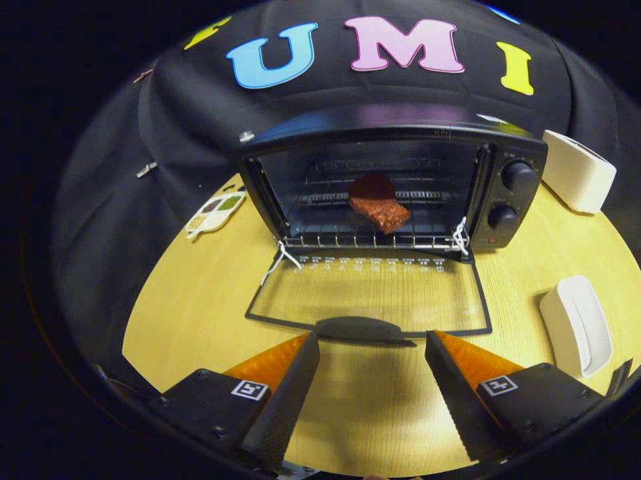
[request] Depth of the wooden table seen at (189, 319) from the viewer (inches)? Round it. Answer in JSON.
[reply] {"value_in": 12}
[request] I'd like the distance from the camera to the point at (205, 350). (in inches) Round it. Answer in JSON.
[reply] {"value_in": 10}
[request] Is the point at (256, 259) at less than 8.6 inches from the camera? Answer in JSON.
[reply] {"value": false}
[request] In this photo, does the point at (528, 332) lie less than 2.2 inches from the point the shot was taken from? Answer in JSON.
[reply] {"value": false}
